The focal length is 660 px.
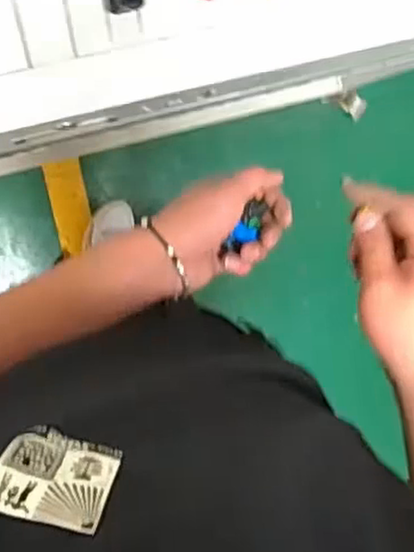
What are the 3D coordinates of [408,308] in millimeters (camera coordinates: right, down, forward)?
(138, 20, 475)

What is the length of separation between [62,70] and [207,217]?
0.523ft

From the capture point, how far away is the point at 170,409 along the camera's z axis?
0.374 meters

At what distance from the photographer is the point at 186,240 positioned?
1.627 ft

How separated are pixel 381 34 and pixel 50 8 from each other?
0.328m

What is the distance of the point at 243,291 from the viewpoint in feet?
4.988

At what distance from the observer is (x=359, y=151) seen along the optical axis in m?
1.630

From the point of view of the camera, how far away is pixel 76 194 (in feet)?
4.888

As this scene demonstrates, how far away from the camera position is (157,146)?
1.437 m

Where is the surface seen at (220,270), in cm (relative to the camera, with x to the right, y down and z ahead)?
(0.9, -0.7, 52.6)

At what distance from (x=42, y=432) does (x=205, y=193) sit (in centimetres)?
25.3

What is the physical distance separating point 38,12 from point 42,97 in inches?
2.75

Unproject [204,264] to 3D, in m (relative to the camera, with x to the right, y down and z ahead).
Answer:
(-0.003, -0.010, 0.506)

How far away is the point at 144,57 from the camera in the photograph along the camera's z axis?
0.503m

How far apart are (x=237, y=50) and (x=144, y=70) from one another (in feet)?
0.307

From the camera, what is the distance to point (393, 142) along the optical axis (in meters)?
1.627

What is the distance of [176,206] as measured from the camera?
50.2 centimetres

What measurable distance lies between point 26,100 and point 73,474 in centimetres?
31.7
